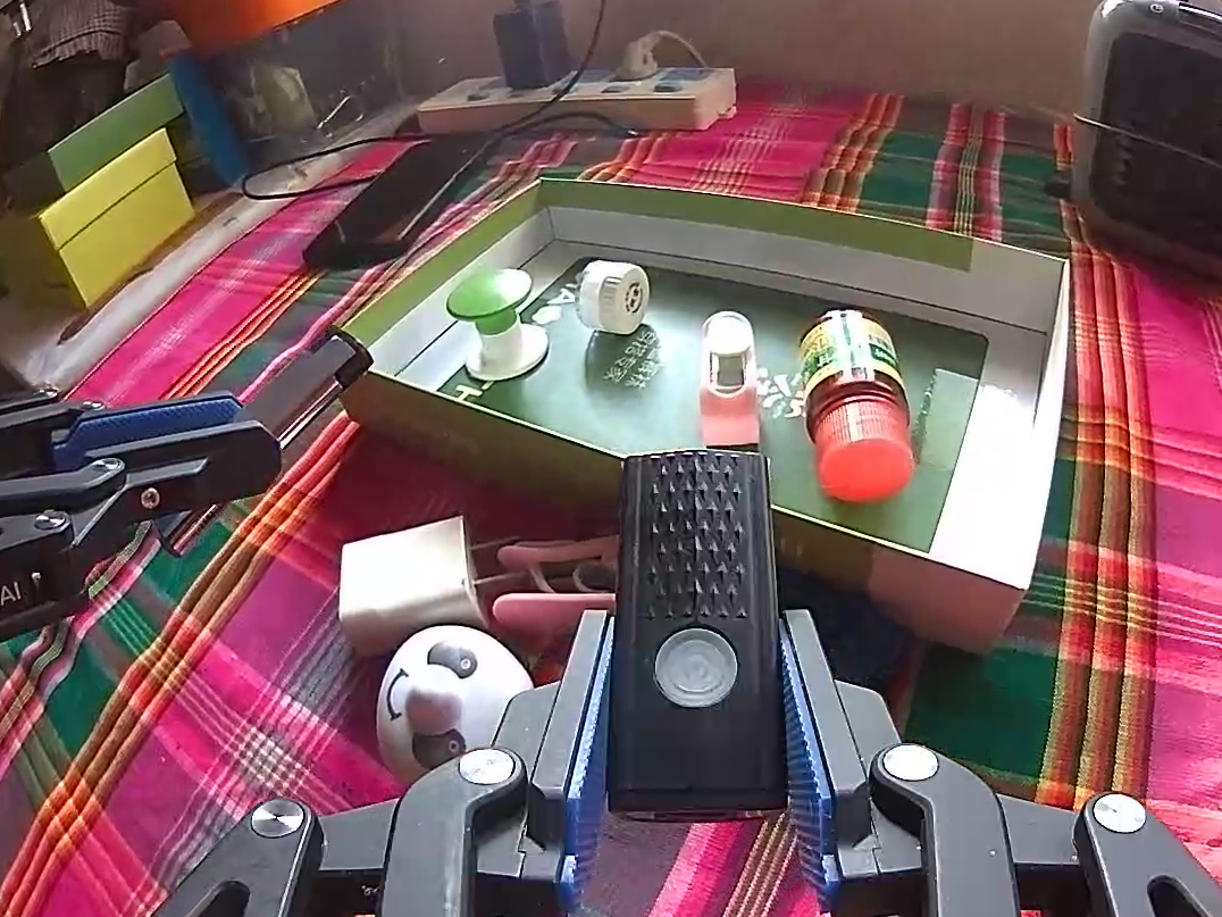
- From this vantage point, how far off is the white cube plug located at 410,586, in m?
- 0.18 m
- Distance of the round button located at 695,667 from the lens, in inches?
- 4 in
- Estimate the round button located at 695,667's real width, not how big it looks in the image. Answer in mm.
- 13 mm
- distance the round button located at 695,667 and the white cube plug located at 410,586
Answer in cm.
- 11 cm
